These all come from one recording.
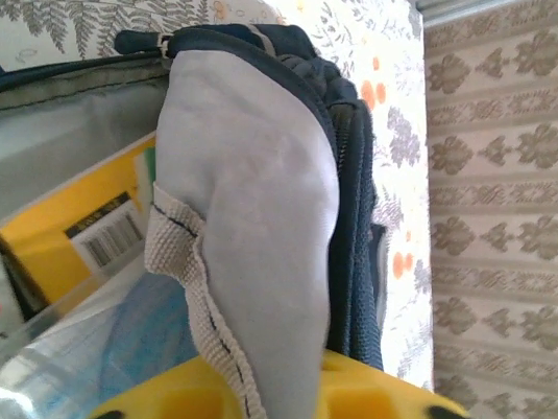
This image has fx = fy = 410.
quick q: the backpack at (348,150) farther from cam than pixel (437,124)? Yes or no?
no

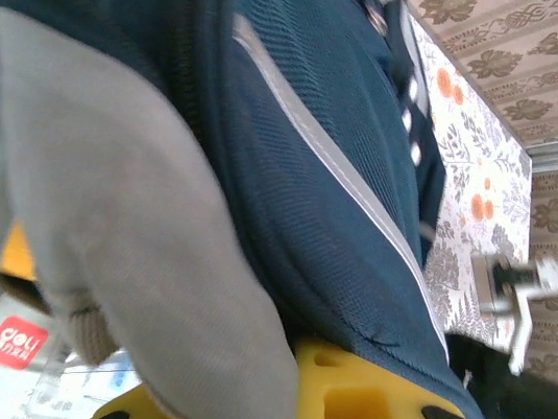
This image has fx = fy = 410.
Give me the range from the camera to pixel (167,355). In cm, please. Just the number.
5.4

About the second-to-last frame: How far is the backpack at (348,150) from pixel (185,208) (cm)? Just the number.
4.9

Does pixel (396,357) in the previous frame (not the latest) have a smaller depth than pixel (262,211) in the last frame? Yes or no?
no

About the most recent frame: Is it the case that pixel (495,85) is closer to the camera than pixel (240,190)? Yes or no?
no

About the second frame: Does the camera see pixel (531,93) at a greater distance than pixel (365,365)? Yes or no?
yes

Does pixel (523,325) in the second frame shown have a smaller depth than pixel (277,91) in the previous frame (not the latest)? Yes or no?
no

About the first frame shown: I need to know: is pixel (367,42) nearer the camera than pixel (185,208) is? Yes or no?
no

